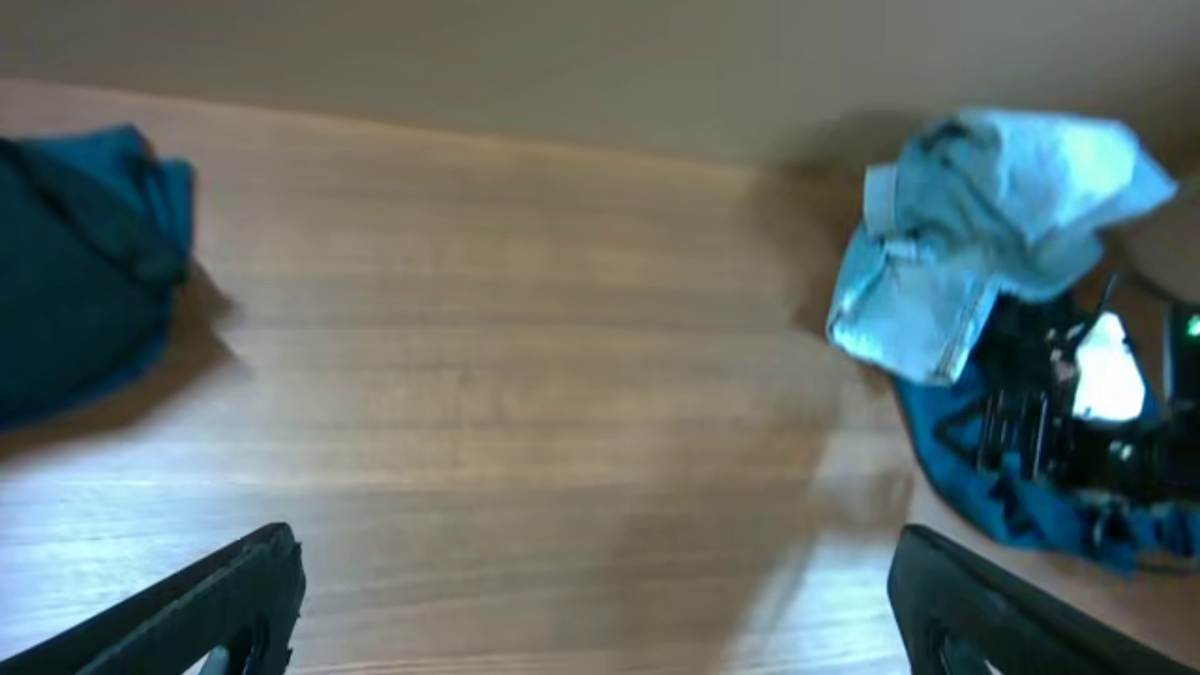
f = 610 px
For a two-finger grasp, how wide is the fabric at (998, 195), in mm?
About 218 millimeters across.
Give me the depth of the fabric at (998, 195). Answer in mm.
Estimated at 561 millimeters.
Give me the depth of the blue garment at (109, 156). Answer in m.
Maybe 0.482 meters.
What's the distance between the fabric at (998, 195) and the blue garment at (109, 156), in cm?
About 76.7 centimeters apart.
